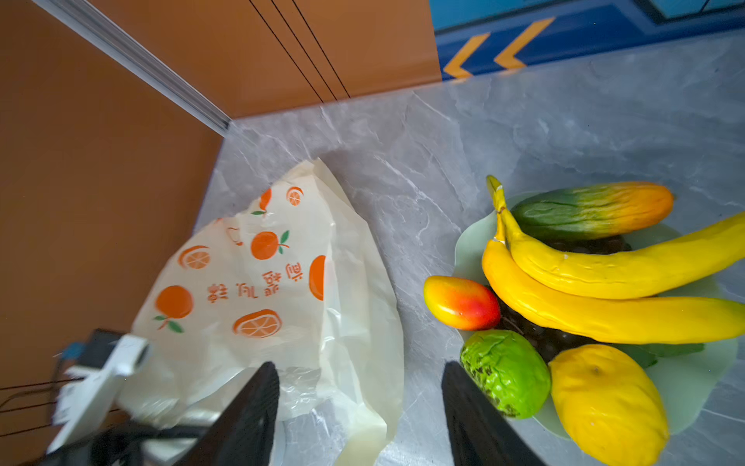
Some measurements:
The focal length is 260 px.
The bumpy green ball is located 185 millimeters from the end effector's fingertips.
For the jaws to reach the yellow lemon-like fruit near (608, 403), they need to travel 175 millimeters to the right, 102 millimeters down and 55 millimeters forward.
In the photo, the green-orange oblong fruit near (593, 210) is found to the right of the gripper.
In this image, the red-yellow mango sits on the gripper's right.
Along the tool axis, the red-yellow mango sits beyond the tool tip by 148 millimeters.
